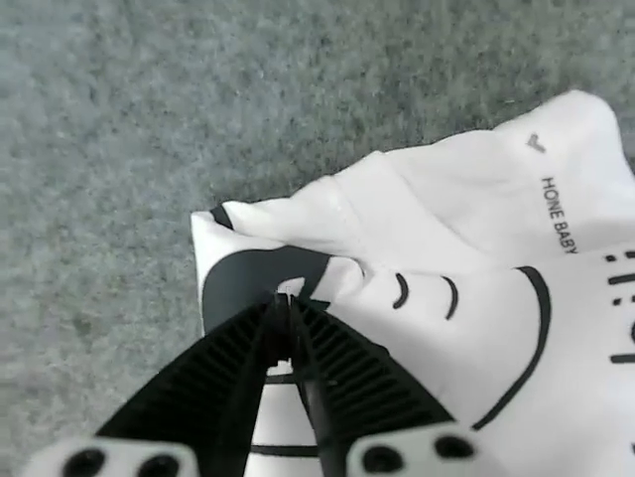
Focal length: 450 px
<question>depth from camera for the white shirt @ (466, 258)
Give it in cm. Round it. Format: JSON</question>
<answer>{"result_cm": 14}</answer>
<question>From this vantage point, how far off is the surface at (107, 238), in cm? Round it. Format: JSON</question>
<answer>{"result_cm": 14}</answer>
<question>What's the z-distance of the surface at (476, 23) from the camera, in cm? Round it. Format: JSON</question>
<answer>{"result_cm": 14}</answer>
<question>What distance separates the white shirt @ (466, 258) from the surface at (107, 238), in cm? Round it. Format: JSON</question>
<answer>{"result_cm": 11}</answer>
